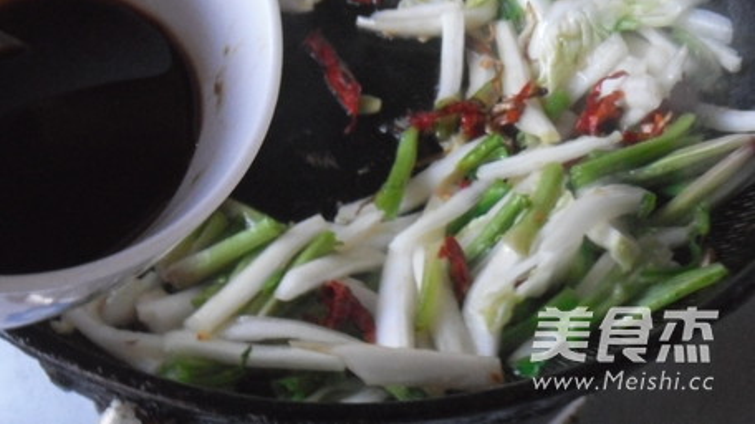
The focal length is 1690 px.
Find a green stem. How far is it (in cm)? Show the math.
Pixel: (631, 154)
Endpoints: (572, 181), (696, 120)
Size in the image = sqrt((696 - 572)**2 + (181 - 120)**2) = 138 px
Real size ~ 5.0 cm
Distance = focal length * real size / size in the image = 1690 * 5.0 / 138 = 61.2 cm
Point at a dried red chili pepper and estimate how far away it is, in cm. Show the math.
Pixel: (335, 73)
Endpoints: (312, 32), (356, 120)
Size in the image = sqrt((356 - 312)**2 + (120 - 32)**2) = 98 px
Real size ~ 3.8 cm
Distance = focal length * real size / size in the image = 1690 * 3.8 / 98 = 65.5 cm
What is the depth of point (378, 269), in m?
0.609
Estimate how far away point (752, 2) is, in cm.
64.9
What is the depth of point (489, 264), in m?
0.602
